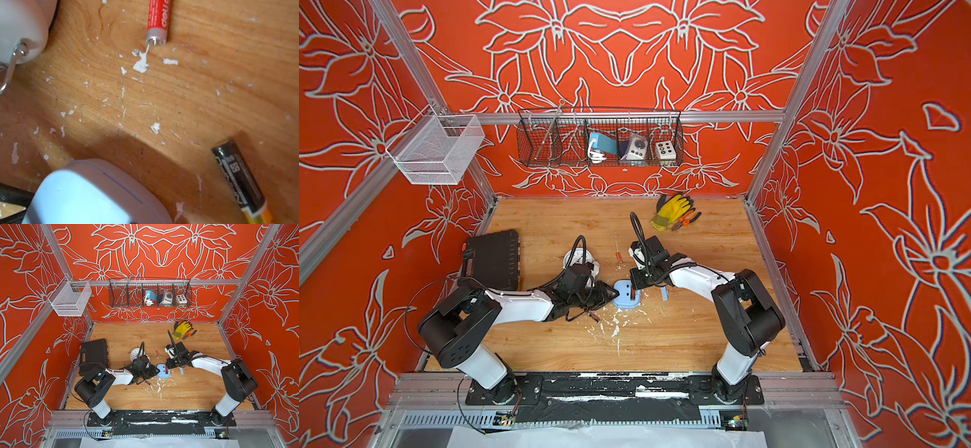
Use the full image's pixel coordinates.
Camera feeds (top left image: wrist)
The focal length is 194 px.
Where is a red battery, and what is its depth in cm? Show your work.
Pixel: (157, 1)
Edges: (150, 0), (170, 3)
Size in pixels = √((170 - 150)² + (3 - 0)²) = 20 px
Physical size ≈ 1.3 cm
Depth = focal length · physical size / size in pixels = 194 · 1.3 / 20 = 12.6 cm
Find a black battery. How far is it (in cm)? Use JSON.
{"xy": [245, 188], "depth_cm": 10.3}
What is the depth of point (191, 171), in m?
0.13
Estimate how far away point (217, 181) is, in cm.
12.0
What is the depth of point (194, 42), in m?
0.13
